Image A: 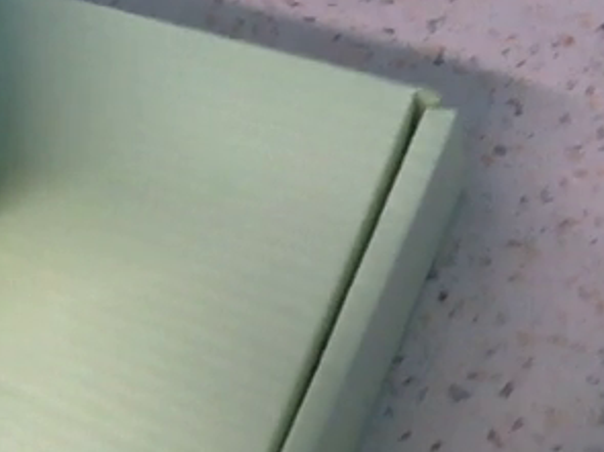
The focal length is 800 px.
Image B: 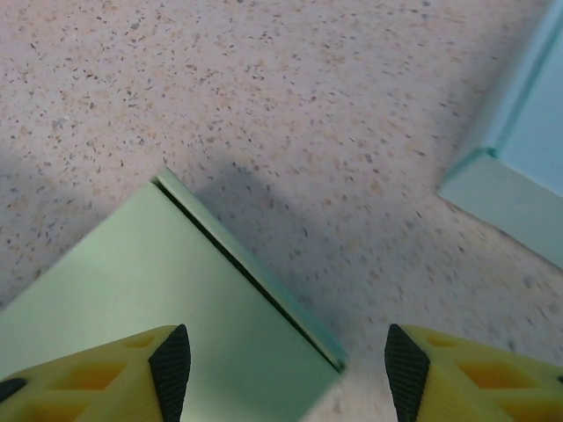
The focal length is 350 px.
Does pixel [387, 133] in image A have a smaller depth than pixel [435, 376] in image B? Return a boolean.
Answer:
False
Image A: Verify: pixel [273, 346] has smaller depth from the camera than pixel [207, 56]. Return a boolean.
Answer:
True
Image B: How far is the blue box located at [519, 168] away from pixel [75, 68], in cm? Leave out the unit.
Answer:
22.7
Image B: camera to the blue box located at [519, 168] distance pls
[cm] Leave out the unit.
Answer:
13.4
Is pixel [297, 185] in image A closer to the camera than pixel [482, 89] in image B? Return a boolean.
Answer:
True
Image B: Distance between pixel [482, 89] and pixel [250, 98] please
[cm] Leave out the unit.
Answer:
12.9
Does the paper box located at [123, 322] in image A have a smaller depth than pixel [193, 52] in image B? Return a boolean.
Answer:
True
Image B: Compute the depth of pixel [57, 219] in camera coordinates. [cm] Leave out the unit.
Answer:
17.2
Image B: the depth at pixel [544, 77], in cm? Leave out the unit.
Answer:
14.4
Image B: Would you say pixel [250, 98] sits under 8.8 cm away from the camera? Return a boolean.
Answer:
False
